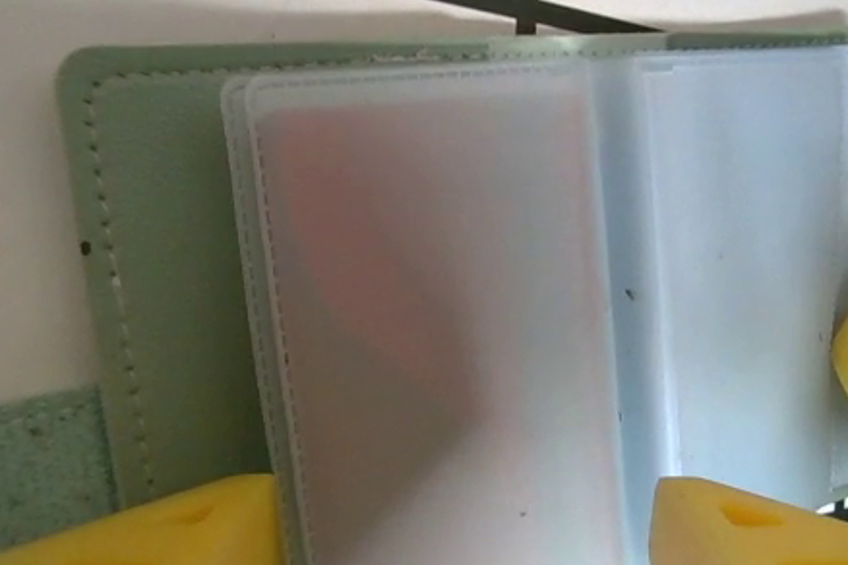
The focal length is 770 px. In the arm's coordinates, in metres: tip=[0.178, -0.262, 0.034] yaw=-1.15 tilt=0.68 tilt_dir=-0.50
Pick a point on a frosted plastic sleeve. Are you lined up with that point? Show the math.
Frosted plastic sleeve: at (424, 347)
Spot straight below the gripper: (408, 471)
Offset right in the picture ≈ 0.002 m
Offset up in the picture ≈ 0.018 m
Picture right, in the arm's axes = (cos(yaw), sin(yaw)) = (cos(-1.15), sin(-1.15)) = (0.408, -0.913)
Picture up, in the arm's axes = (-sin(yaw), cos(yaw)) = (0.913, 0.408)
Move = offset right · picture right + offset up · picture up = 0.002 · (0.408, -0.913) + 0.018 · (0.913, 0.408) = (0.017, 0.006) m
Target = tip + move = (0.178, -0.262) + (0.017, 0.006) = (0.195, -0.256) m
Length of the move = √(0.017² + 0.006²) = 0.018 m
Lined up (within 0.02 m)? 0.018 < 0.02, so yes
